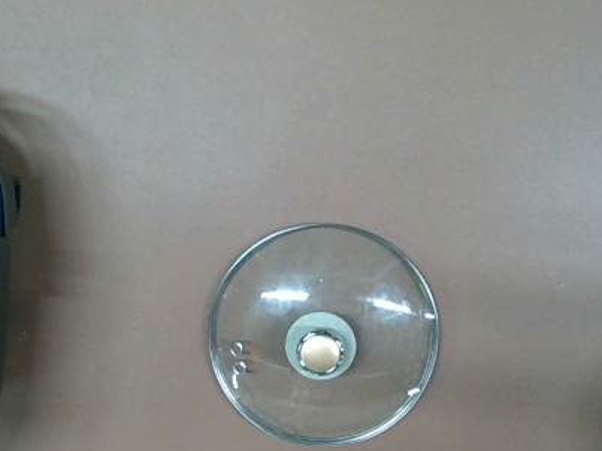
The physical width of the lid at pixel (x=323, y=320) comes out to 24 cm.
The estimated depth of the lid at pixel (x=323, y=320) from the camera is 58 cm.
